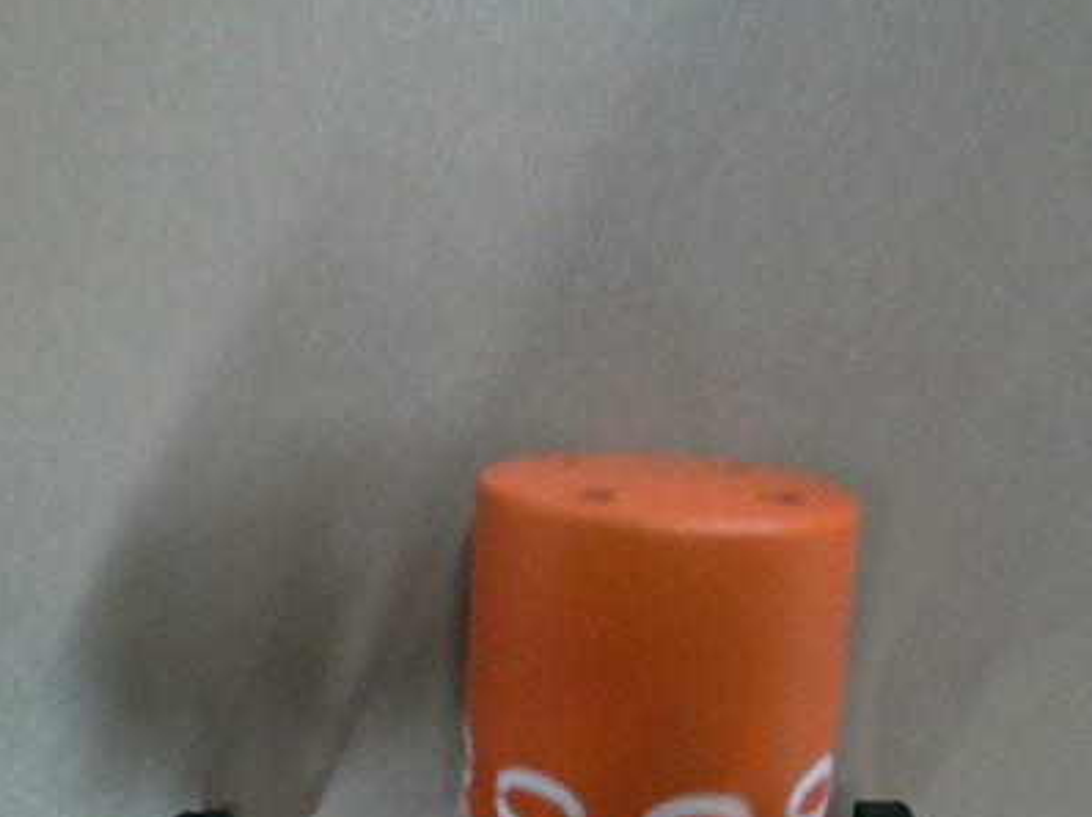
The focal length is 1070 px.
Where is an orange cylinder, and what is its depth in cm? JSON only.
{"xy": [658, 595], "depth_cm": 10.9}
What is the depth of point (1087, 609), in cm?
15.9
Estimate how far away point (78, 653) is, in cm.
14.1
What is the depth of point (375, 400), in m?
0.142
